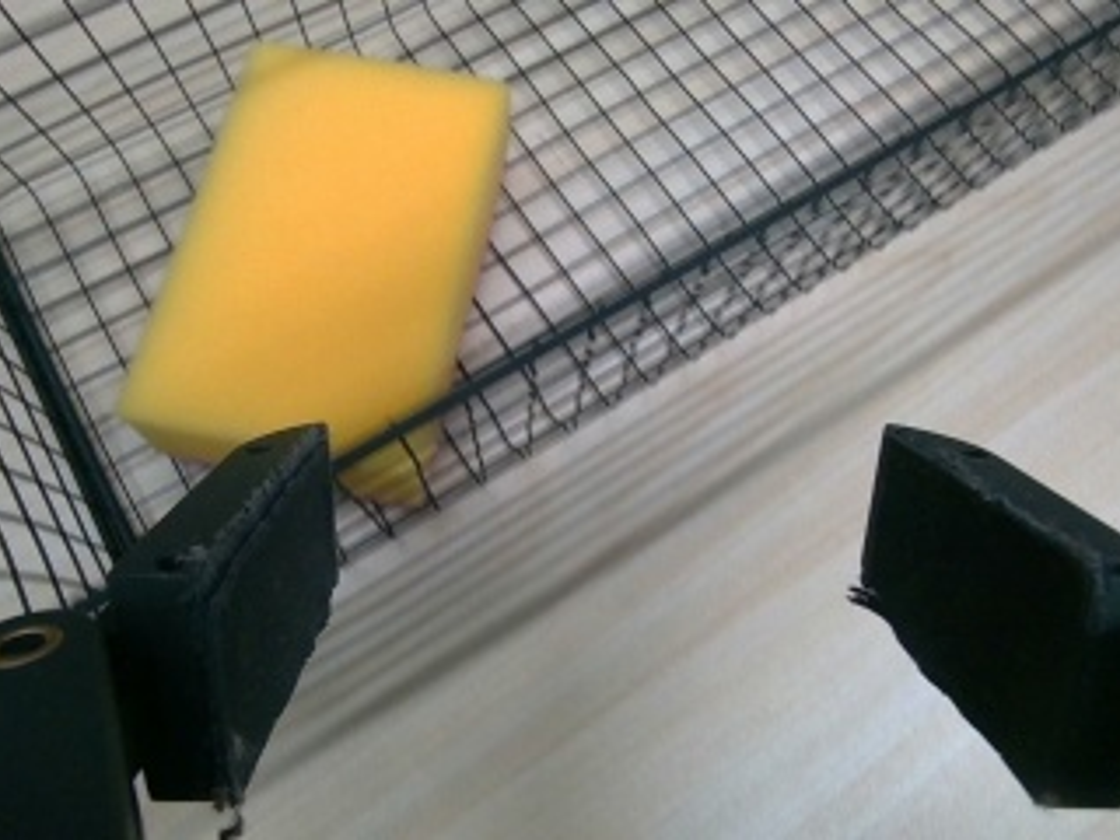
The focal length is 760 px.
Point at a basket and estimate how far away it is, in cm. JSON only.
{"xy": [743, 134], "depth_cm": 23.0}
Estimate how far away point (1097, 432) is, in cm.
20.6
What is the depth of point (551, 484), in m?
0.20
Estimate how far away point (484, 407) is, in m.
0.20
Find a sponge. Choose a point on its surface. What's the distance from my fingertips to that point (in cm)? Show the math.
Where the fingertips would meet: at (600, 470), depth ≈ 11.4 cm
Sponge: at (309, 306), depth ≈ 17.8 cm
Ahead = object depth - fingertip depth = 17.8 - 11.4 = 6.4 cm
Right of the fingertips ≈ -6.3 cm
Down from the fingertips ≈ -3.4 cm
Straight-line distance = √(ahead² + right² + down²) = √(6.4² + (-6.3)² + (-3.4)²) = 9.6 cm
